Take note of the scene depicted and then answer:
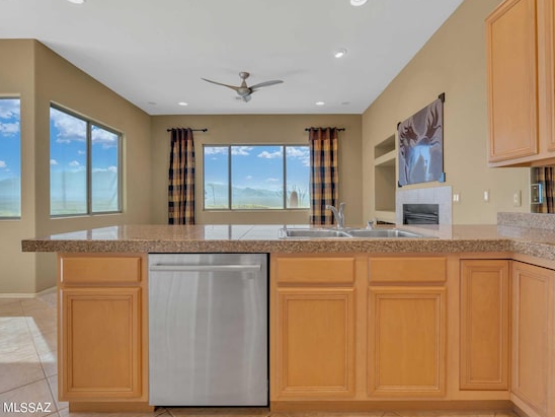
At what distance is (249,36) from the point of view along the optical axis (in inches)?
137

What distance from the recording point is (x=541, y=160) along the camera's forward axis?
1637mm

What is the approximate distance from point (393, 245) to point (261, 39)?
9.77ft

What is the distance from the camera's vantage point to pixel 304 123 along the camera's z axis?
6529 millimetres

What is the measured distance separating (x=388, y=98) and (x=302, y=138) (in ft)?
6.83

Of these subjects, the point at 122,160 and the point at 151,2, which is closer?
the point at 151,2

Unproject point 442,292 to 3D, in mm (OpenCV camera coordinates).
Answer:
(776, 396, 1484)

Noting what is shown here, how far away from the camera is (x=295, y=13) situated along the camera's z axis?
3.08m

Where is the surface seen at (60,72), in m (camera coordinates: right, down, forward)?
(-2.65, -1.66, 4.02)

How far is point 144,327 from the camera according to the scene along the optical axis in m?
1.55

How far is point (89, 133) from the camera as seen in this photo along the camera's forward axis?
15.7 ft

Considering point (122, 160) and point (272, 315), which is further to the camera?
point (122, 160)

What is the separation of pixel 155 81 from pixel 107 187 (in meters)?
1.92

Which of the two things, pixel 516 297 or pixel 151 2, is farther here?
pixel 151 2

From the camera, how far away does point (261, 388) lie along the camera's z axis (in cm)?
155

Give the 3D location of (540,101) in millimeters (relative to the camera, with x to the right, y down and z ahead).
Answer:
(1283, -518, 1530)

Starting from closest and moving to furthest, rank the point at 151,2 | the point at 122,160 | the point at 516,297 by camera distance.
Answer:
the point at 516,297, the point at 151,2, the point at 122,160

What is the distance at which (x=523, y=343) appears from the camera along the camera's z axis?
1.40 meters

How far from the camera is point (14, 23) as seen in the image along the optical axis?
10.8 ft

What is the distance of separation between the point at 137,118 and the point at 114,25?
9.63ft

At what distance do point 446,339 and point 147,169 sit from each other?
6.20 meters

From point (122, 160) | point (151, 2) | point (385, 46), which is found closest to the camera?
point (151, 2)

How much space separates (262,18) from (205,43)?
2.68 ft
